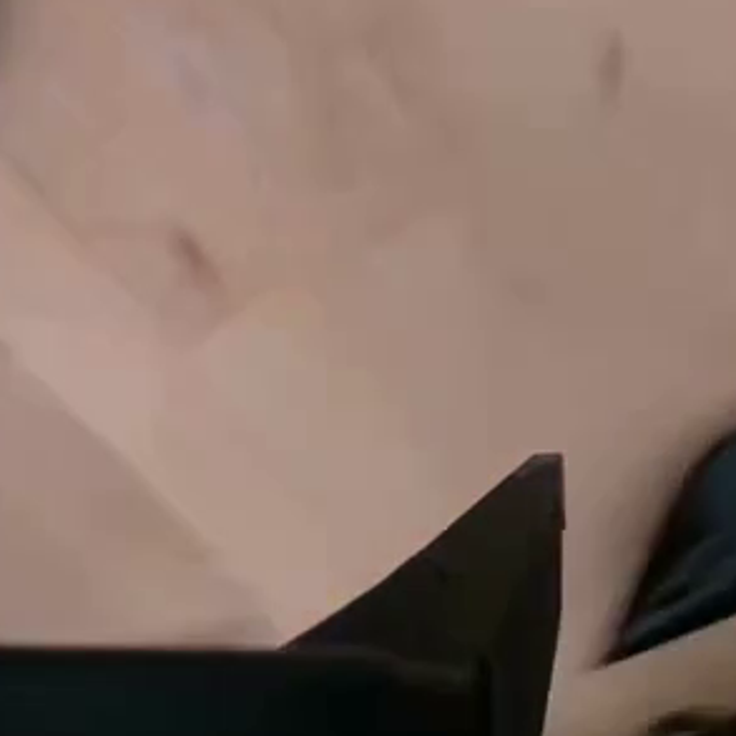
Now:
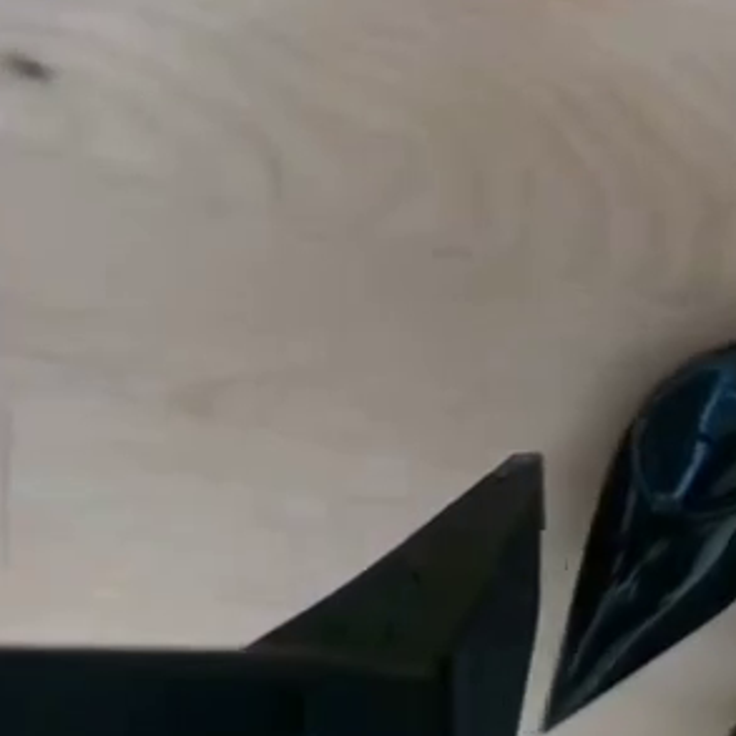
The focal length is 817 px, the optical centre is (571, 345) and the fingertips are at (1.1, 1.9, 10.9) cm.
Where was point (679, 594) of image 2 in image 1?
[702, 594]
